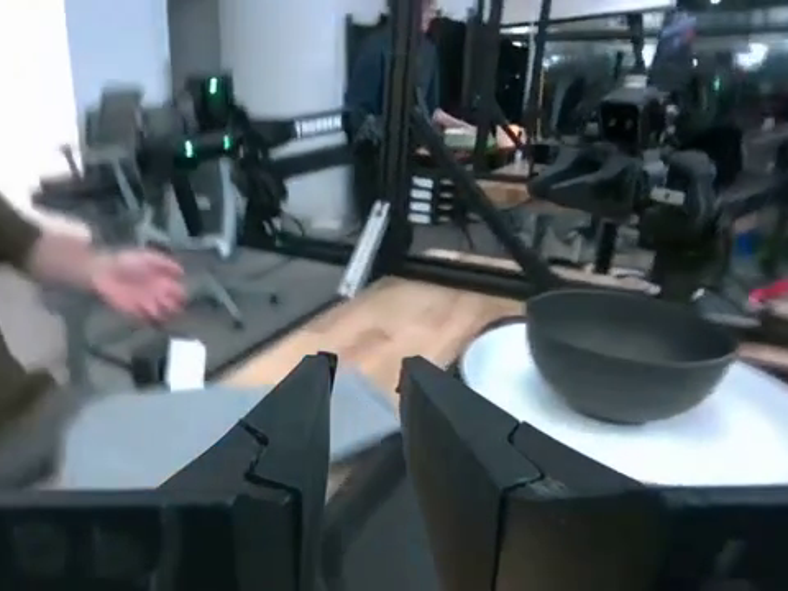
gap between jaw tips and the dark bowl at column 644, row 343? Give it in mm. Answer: 443 mm
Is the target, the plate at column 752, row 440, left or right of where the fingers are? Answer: right
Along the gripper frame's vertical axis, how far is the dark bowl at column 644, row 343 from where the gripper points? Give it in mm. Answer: 146 mm down
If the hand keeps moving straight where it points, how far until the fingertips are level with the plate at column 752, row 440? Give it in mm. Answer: 234 mm
